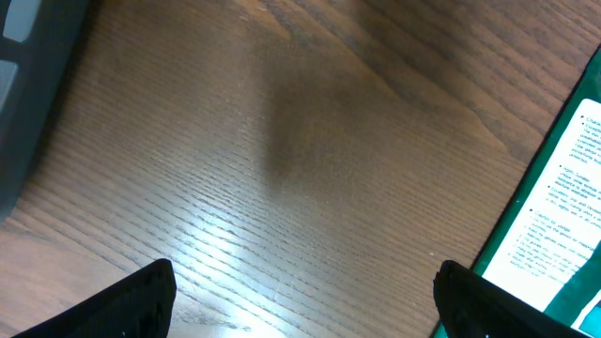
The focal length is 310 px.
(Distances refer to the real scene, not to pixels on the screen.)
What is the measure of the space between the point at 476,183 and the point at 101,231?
0.817 ft

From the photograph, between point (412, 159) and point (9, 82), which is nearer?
point (9, 82)

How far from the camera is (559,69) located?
0.646 feet

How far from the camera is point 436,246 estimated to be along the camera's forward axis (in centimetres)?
20.5

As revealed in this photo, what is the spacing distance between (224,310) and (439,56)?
0.718ft

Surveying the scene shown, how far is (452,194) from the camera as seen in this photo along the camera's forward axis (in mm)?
202

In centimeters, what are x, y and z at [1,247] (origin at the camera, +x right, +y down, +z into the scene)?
(-19.6, 5.1, 19.7)

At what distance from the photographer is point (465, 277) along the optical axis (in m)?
0.079

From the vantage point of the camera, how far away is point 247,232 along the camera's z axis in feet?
0.658

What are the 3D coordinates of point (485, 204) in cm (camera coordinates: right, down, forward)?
(12.3, 2.3, 20.3)

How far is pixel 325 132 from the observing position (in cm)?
19.6

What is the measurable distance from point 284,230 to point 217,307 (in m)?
0.070

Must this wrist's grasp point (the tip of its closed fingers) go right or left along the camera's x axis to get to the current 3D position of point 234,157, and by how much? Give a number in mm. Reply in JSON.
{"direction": "left", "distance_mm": 43}

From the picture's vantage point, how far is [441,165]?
7.88 inches

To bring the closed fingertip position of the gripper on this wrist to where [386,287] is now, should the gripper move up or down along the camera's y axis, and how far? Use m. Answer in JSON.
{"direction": "down", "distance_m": 0.047}

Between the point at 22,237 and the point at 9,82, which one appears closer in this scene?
the point at 9,82

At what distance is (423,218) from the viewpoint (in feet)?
0.665

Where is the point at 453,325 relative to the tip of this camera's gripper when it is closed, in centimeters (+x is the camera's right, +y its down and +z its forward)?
(4.3, 1.0, -1.1)

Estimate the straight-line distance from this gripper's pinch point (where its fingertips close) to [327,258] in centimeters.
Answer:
11.3

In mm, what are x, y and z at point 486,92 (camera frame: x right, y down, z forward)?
(120, -50, 197)

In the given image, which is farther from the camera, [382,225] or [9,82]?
[382,225]

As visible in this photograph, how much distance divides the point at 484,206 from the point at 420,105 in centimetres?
8.0

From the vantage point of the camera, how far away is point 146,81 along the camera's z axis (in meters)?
0.190

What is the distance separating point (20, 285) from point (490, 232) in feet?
1.033

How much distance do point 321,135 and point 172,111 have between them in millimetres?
96
